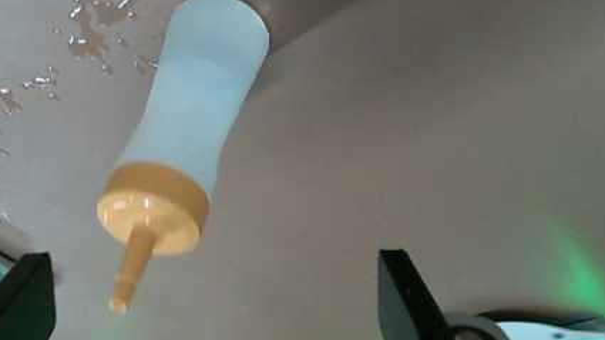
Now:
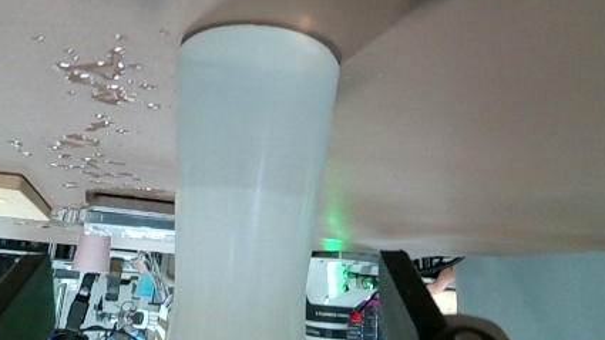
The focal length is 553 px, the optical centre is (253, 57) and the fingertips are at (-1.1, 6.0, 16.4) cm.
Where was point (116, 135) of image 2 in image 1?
[41, 102]
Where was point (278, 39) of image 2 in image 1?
[245, 14]
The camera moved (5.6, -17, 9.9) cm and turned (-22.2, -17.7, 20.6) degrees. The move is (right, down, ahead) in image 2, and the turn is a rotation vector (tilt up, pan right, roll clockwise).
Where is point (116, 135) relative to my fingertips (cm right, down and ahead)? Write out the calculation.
Match in image 1: (41, 102)
Lens distortion: small
Without the rotation = (41, 102) rotated by (22.2, 17.7, -20.6) degrees = (207, -70)
Parallax in y = -70 - 135 = -205 px
Pixels from centre = -70 - 57 = -127 px
Depth = (focal length * move down - pixels from centre * move ahead) / parallax = (553 * (-17) - (-127) * 9.9) / (-205) = (-9401 - (-1257.3)) / (-205) = -8143.7 / (-205) = 39.7 cm
Right of the camera = (x - centre x) * depth / focal length = (116 - 253) * 39.7 / 553 = -9.8 cm
Down from the camera = (y - centre y) * depth / focal length = (135 - 57) * 39.7 / 553 = 5.6 cm
From the fingertips = (right, down, depth) - fingertips = (-9.8, 5.6, 39.7) - (-1.1, 6.0, 16.4) = (-8.7, -0.4, 23.3) cm
Between the fingers? no
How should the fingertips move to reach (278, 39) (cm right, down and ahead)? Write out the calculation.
Match in image 1: (245, 14)
Lens distortion: small
Without the rotation = (245, 14) rotated by (22.2, 17.7, -20.6) degrees = (368, -251)
Parallax in y = -251 - 39 = -290 px
Pixels from centre = -251 - 57 = -308 px
Depth = (focal length * move down - pixels from centre * move ahead) / parallax = (553 * (-17) - (-308) * 9.9) / (-290) = (-9401 - (-3049.2)) / (-290) = -6351.8 / (-290) = 21.9 cm
Right of the camera = (x - centre x) * depth / focal length = (278 - 253) * 21.9 / 553 = 1.0 cm
Down from the camera = (y - centre y) * depth / focal length = (39 - 57) * 21.9 / 553 = -0.7 cm
From the fingertips = (right, down, depth) - fingertips = (1.0, -0.7, 21.9) - (-1.1, 6.0, 16.4) = (2.1, -6.7, 5.5) cm
Between the fingers? no
